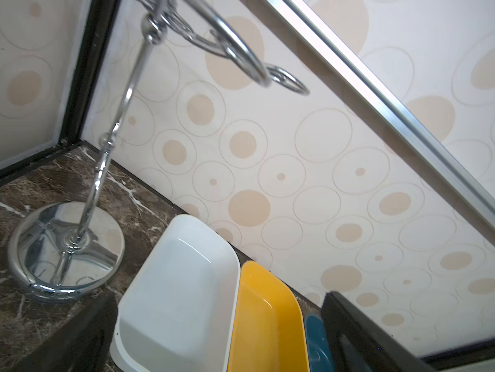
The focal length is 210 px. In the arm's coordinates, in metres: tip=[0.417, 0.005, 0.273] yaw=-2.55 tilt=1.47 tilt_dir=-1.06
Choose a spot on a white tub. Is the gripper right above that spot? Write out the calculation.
White tub: pixel (175, 318)
Where the gripper would land: below the picture
Gap right in the picture ≈ 0.102 m
Gap up in the picture ≈ 0.117 m
Picture right, in the arm's axes = (cos(yaw), sin(yaw)) = (cos(-2.55), sin(-2.55)) = (-0.830, -0.558)
Picture up, in the arm's axes = (-sin(yaw), cos(yaw)) = (0.558, -0.830)
Move = gap right × picture right + gap up × picture up = 0.102 × (-0.830, -0.558) + 0.117 × (0.558, -0.830) = (-0.019, -0.154) m
Goal = tip + move = (0.417, 0.005) + (-0.019, -0.154) = (0.398, -0.149) m
Length of the move = √((-0.019)² + (-0.154)²) = 0.155 m
Lined up (within 0.02 m)? 0.155 ≥ 0.02, so no
